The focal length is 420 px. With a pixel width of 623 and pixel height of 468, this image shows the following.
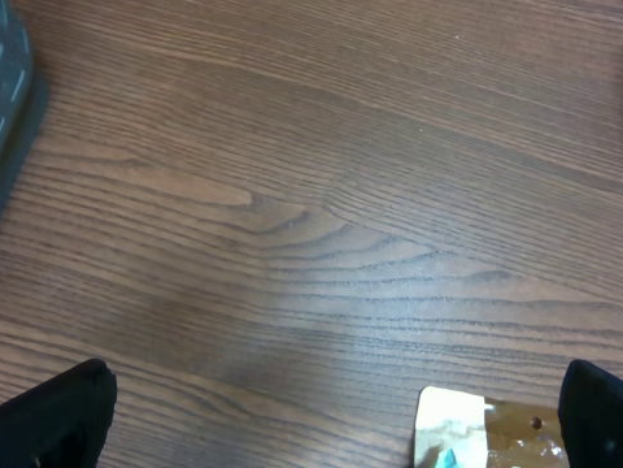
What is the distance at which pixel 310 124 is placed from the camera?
1.000ft

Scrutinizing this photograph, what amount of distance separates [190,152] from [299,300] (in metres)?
0.13

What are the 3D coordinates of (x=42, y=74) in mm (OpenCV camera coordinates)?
(-188, -111, 301)

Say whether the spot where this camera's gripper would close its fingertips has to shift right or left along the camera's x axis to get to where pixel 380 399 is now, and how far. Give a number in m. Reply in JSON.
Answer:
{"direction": "right", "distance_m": 0.042}

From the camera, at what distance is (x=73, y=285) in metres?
0.27

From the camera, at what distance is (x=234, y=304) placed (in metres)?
0.28

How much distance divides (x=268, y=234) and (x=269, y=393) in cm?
10.2

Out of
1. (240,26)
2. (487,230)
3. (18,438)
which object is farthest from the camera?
(240,26)

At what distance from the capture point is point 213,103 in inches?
11.97

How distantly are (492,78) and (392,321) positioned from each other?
20.3 cm

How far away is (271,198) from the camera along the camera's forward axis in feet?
0.96

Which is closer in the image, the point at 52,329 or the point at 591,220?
the point at 52,329

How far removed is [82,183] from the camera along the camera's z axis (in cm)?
28.8

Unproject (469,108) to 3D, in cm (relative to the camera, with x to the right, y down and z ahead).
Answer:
(12.0, -9.5, 31.4)

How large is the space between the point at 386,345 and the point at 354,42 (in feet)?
0.74

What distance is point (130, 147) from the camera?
295 millimetres

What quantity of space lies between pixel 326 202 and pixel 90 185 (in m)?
0.16

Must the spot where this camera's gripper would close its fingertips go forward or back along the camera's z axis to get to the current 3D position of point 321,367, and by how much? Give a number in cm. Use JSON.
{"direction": "forward", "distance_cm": 17.7}

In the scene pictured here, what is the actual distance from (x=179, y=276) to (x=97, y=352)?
6.7cm

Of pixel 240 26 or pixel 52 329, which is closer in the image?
pixel 52 329

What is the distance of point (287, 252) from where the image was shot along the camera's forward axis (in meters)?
0.29

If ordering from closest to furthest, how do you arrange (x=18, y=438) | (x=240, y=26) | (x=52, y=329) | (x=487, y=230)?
(x=18, y=438), (x=52, y=329), (x=487, y=230), (x=240, y=26)

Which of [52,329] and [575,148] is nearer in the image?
[52,329]

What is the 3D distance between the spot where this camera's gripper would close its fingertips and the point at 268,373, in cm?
18.5

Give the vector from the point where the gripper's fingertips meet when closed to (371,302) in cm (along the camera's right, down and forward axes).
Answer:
(3.7, 1.2, 18.7)

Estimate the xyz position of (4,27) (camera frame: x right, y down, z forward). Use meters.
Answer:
(-0.161, -0.108, 0.228)

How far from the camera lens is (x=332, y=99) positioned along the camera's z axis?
0.31 m
